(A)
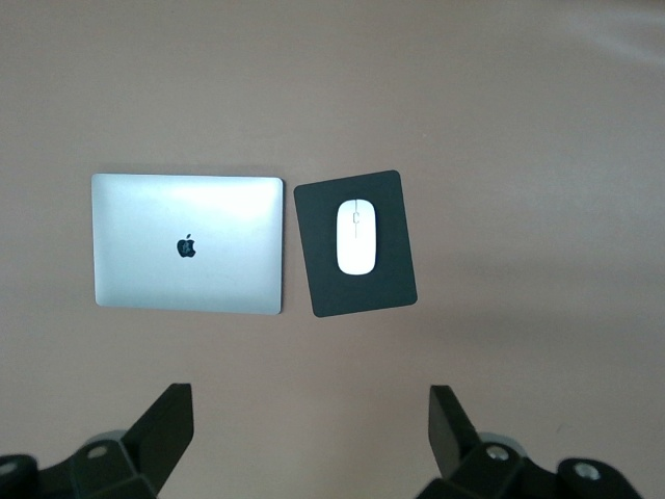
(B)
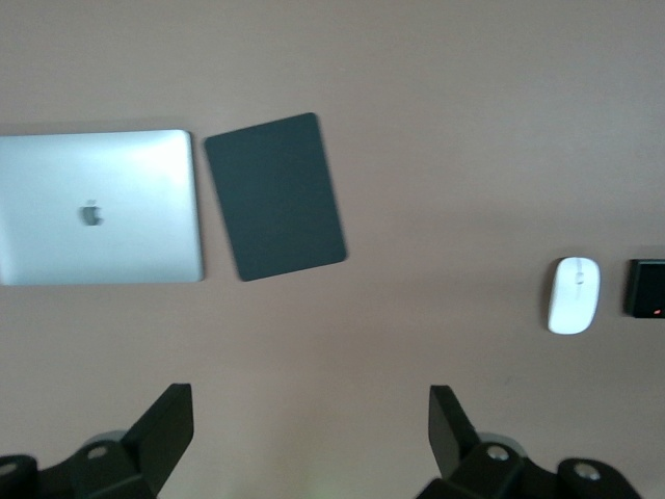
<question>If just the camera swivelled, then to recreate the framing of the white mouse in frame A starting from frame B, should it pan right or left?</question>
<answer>right</answer>
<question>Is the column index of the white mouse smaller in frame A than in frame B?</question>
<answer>yes</answer>
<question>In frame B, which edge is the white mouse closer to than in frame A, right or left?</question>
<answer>right</answer>
